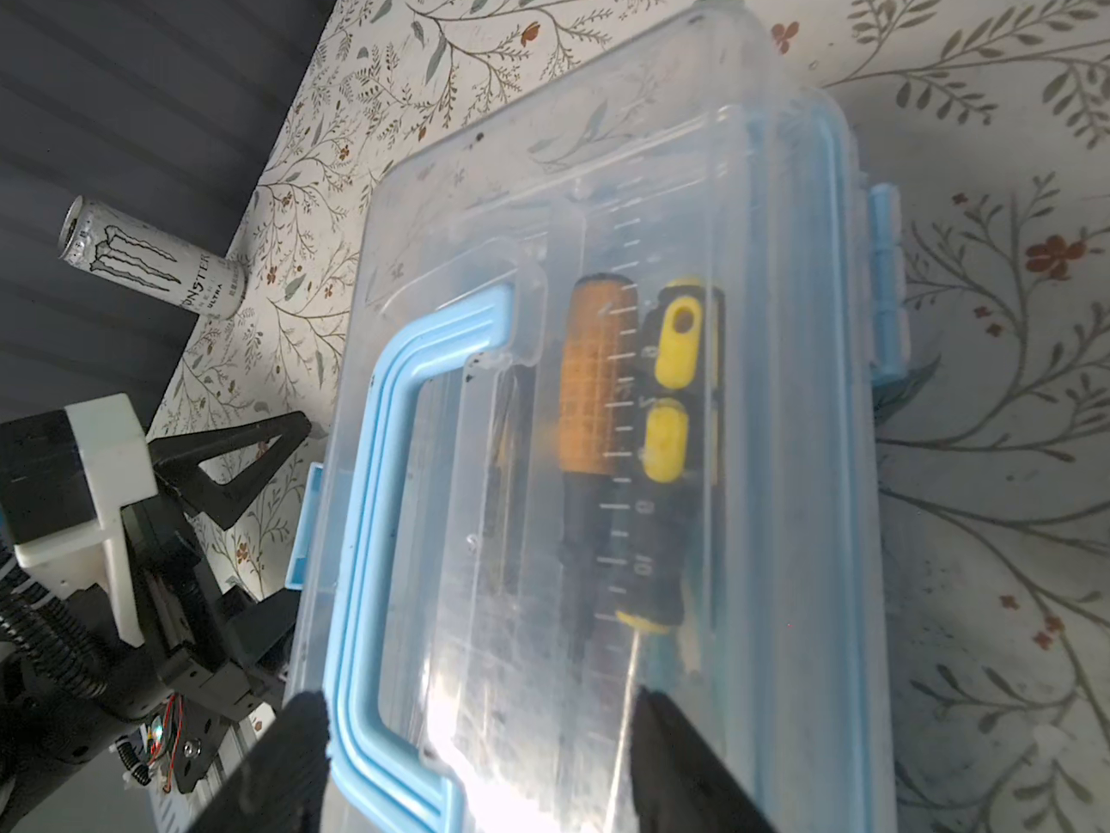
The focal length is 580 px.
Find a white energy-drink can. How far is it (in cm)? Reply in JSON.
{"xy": [124, 250], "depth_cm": 49.4}
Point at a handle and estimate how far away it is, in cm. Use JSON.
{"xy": [410, 799], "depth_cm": 13.7}
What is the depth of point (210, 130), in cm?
62.1
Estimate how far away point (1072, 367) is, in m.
0.170
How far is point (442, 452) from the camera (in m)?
0.157
